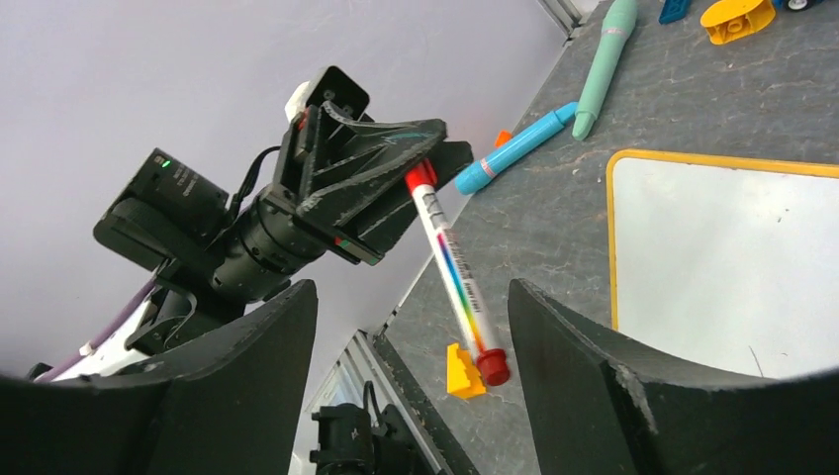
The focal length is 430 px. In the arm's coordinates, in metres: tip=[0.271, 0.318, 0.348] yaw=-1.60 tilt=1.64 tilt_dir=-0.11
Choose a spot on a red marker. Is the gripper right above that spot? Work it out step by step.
Red marker: at (456, 271)
Where the gripper would land: below the picture
Offset right in the picture ≈ 0.009 m
Offset up in the picture ≈ 0.010 m
Picture right, in the arm's axes = (cos(yaw), sin(yaw)) = (cos(-1.60), sin(-1.60)) = (-0.029, -1.000)
Picture up, in the arm's axes = (-sin(yaw), cos(yaw)) = (1.000, -0.029)
Move = offset right × picture right + offset up × picture up = 0.009 × (-0.029, -1.000) + 0.010 × (1.000, -0.029) = (0.010, -0.009) m
Goal = tip + move = (0.271, 0.318) + (0.010, -0.009) = (0.281, 0.309) m
Length of the move = √(0.010² + (-0.009)²) = 0.013 m
Lined up (within 0.02 m)? 0.013 < 0.02, so yes
